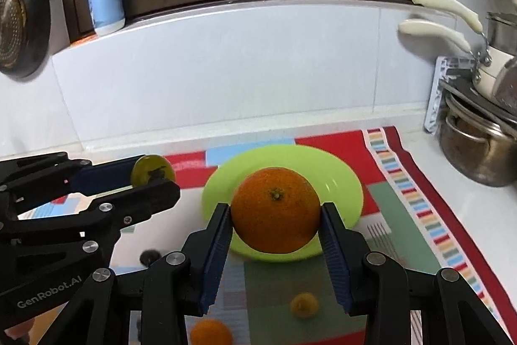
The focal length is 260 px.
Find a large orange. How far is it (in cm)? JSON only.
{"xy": [274, 204], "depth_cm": 10.3}
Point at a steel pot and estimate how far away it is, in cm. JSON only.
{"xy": [475, 145], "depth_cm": 32.2}
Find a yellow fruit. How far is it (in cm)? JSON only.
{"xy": [305, 305], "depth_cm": 20.5}
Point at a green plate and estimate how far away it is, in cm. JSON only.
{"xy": [335, 183], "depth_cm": 36.1}
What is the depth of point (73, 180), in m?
0.12
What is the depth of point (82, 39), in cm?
35.0
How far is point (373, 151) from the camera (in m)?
0.43
